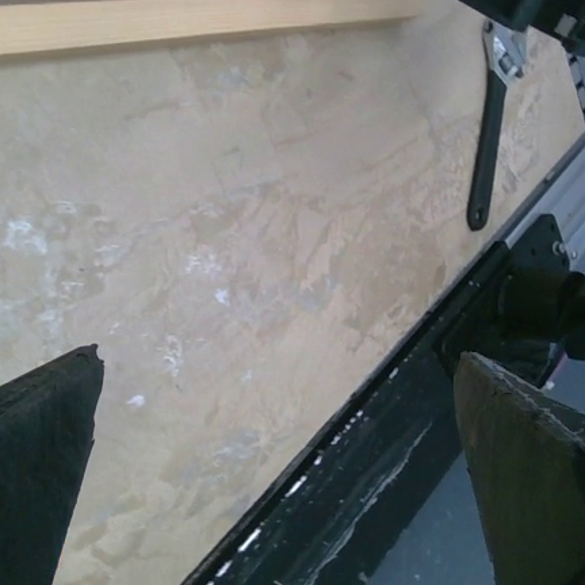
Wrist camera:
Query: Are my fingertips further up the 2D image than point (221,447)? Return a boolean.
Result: True
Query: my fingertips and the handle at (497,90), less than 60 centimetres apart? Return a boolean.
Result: True
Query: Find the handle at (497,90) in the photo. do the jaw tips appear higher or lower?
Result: Lower
